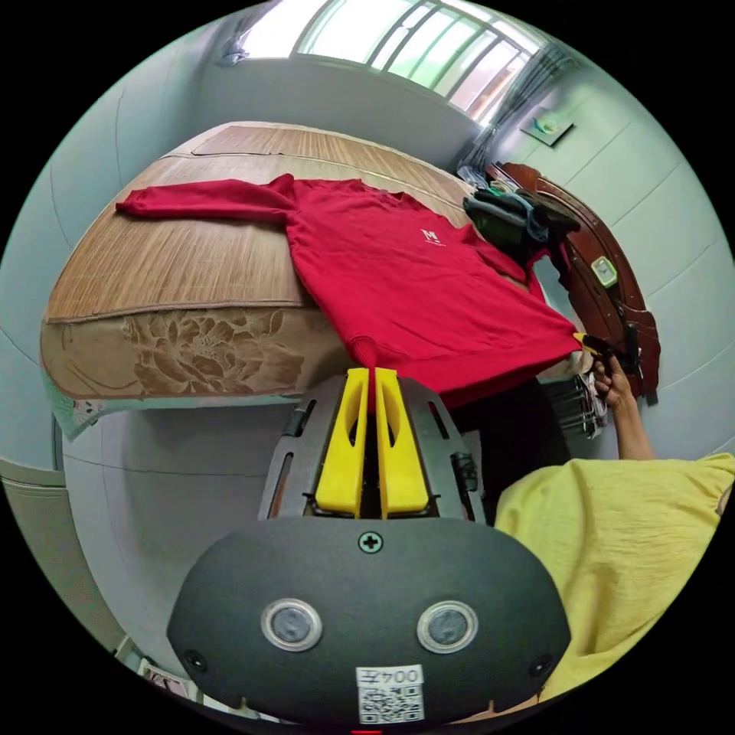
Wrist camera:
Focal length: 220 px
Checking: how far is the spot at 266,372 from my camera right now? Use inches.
12.8 in
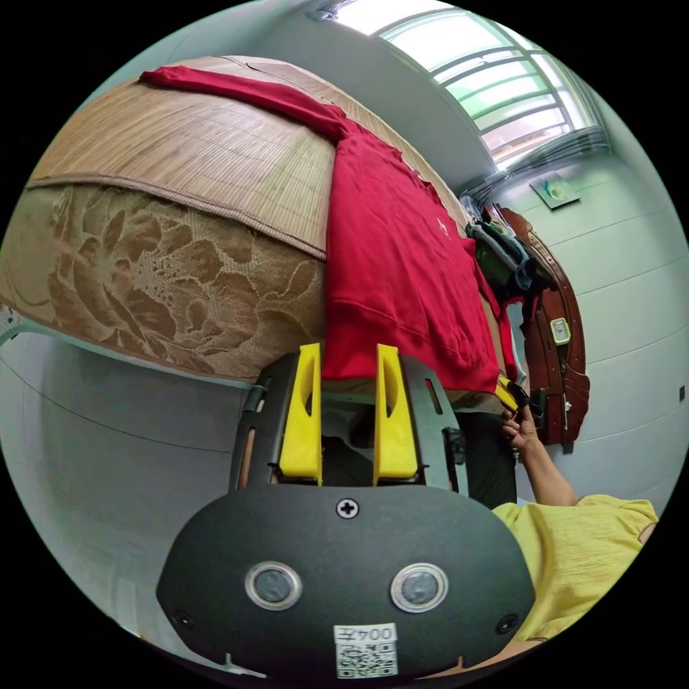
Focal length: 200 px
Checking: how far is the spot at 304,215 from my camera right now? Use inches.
6.5 in
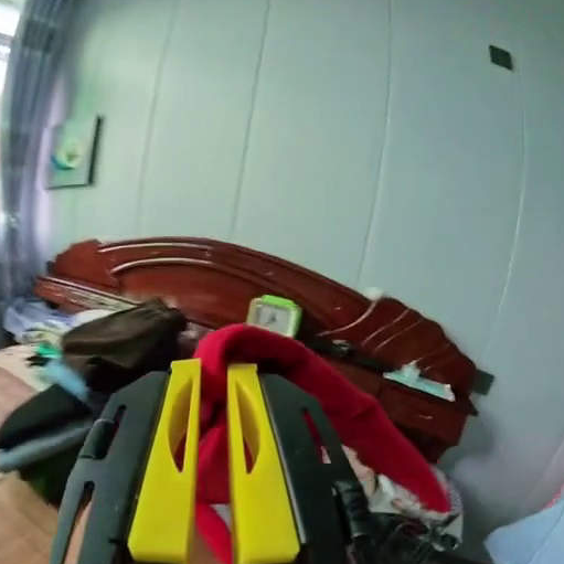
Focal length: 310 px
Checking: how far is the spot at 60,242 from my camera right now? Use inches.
59.5 in
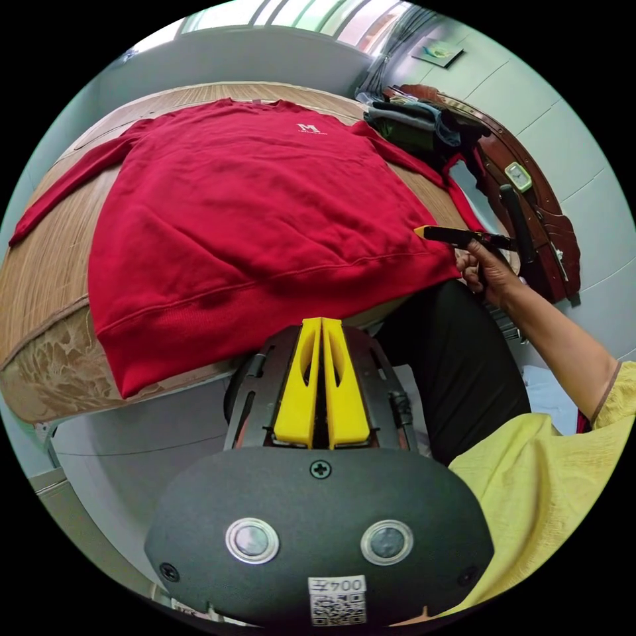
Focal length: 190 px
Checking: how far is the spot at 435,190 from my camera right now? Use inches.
18.9 in
